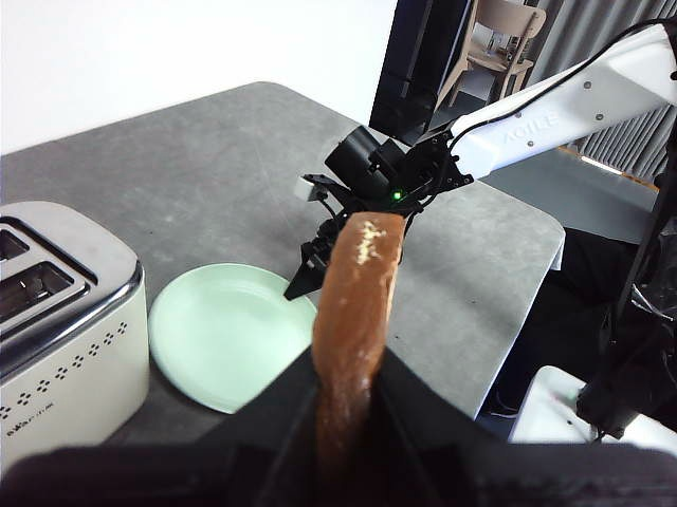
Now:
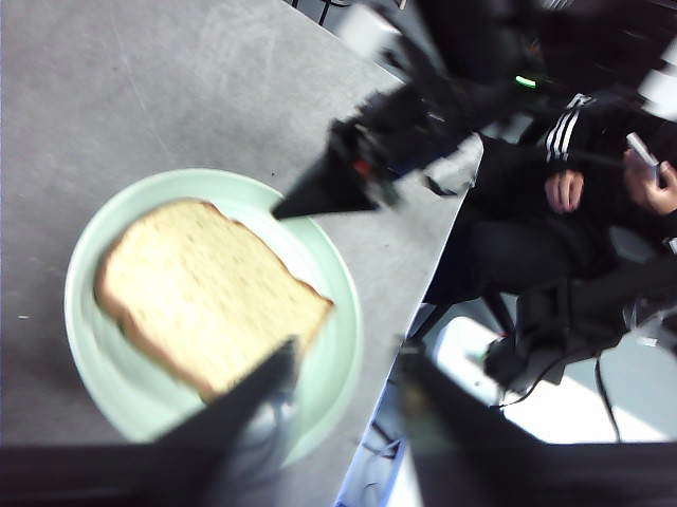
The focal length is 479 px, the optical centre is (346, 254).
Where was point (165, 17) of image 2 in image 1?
[293, 146]
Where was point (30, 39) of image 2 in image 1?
[201, 161]
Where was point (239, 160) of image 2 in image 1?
hidden
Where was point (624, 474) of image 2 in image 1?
on the gripper
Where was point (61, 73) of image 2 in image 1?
[222, 181]
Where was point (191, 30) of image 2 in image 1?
[312, 153]
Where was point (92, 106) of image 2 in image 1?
[241, 201]
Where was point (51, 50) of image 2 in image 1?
[215, 168]
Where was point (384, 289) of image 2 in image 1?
[472, 336]
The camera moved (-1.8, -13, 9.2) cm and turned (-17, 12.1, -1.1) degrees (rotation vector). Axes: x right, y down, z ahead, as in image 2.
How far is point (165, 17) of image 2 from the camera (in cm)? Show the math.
Same point in image 1: (293, 146)
Lens distortion: small
Corrected for the turn = (293, 146) rotated by (17, -12.1, 1.1) degrees = (176, -33)
Disparity in y = -33 - 17 = -50 px
Pixels from centre = -33 - 254 = -287 px
Depth = (focal length * move down - pixels from centre * move ahead) / disparity = (479 * (-13) - (-287) * 9.2) / (-50) = (-6227 - (-2640.4)) / (-50) = -3586.6 / (-50) = 71.7 cm
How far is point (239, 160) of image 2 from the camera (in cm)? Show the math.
Same point in image 1: hidden, so can't triangulate
Estimated depth: about 61.5 cm
